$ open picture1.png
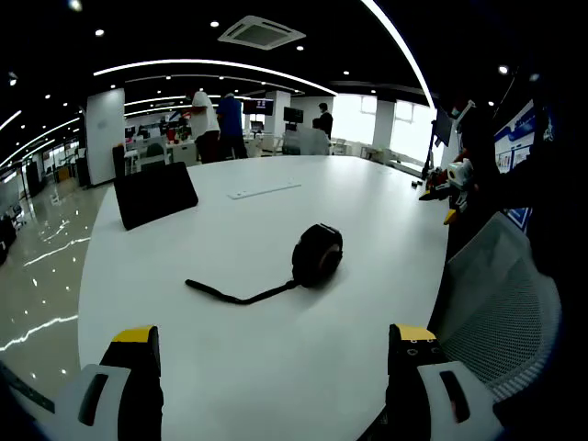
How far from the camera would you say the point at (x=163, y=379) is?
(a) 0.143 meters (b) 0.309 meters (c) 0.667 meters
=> a
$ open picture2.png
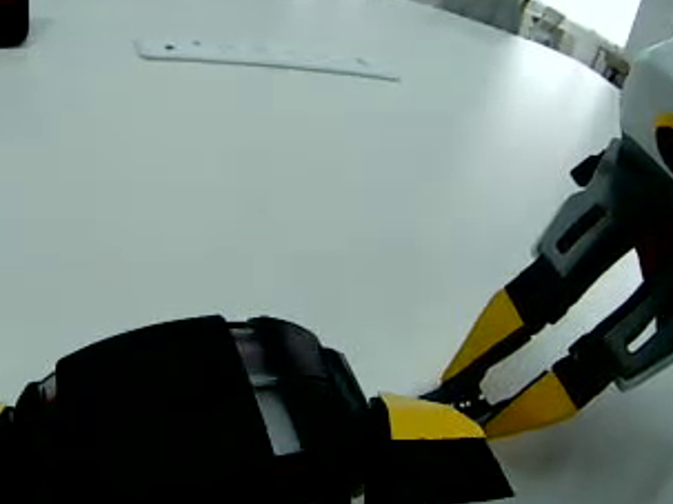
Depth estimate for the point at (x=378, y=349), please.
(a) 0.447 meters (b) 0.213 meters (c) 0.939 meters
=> b
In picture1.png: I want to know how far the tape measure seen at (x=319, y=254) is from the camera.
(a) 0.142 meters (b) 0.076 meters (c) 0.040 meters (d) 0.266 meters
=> d
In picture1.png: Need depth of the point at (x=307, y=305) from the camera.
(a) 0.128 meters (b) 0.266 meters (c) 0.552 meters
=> b
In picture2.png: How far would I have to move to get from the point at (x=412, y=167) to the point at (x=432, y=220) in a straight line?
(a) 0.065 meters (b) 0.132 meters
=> a
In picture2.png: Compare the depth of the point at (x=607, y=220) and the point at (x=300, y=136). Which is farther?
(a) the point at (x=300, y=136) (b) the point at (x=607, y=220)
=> a
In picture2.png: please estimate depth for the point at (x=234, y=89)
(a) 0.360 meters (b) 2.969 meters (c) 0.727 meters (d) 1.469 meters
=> a
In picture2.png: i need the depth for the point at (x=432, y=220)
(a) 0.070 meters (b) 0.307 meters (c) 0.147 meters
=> b
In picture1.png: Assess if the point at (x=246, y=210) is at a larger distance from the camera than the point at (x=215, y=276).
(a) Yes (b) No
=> a
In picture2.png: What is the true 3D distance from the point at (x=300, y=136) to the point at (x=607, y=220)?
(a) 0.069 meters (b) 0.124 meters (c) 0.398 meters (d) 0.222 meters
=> d
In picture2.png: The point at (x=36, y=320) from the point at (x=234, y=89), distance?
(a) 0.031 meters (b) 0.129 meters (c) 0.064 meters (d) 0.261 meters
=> d
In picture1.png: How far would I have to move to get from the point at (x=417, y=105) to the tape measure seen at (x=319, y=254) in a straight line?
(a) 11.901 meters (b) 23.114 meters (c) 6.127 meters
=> c
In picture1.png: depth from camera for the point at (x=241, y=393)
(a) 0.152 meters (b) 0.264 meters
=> a
